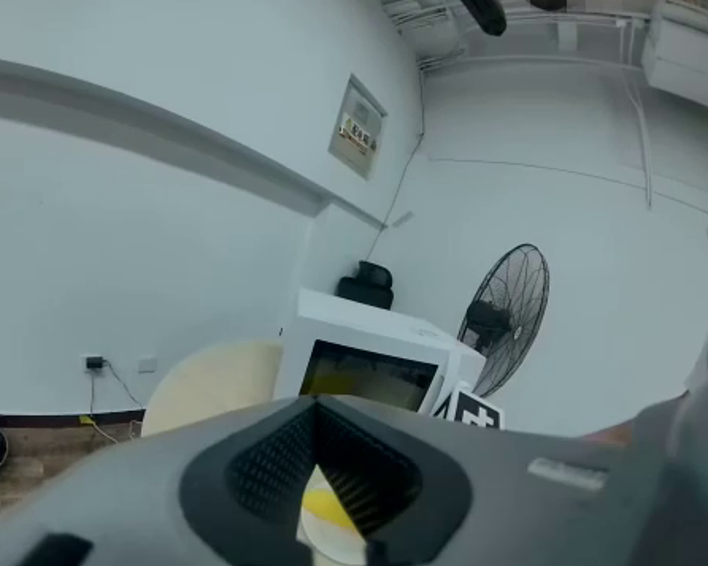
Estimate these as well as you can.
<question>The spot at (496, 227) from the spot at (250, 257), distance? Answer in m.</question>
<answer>1.61</answer>
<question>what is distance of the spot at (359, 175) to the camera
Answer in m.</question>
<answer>1.50</answer>
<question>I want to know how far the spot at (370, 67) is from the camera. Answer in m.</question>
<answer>1.28</answer>
